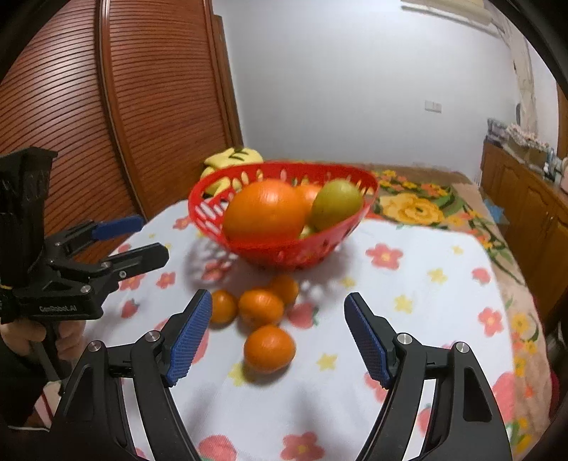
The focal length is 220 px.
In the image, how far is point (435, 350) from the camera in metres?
0.06

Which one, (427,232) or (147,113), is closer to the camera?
(427,232)

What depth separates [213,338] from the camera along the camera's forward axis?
21.1 centimetres

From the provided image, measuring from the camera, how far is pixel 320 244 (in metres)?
0.20

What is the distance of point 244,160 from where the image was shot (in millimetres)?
1105

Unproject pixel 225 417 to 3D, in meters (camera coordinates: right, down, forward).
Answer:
(-0.046, 0.161, 0.138)

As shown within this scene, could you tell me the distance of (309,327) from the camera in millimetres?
212

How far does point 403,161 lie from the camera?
5.695ft

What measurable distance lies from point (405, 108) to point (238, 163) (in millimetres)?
1551

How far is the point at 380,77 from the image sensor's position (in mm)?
1359

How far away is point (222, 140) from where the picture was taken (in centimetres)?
117.4

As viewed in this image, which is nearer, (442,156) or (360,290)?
(360,290)

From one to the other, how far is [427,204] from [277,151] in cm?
169.7

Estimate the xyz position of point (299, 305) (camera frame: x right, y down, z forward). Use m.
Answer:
(0.024, 0.080, 0.236)

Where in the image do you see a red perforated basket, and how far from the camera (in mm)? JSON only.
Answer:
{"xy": [341, 231], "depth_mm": 193}

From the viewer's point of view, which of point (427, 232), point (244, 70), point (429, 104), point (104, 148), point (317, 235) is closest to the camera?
point (317, 235)

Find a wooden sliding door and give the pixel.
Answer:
(71, 106)

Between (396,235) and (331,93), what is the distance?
1.86 m

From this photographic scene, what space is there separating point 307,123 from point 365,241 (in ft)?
6.33
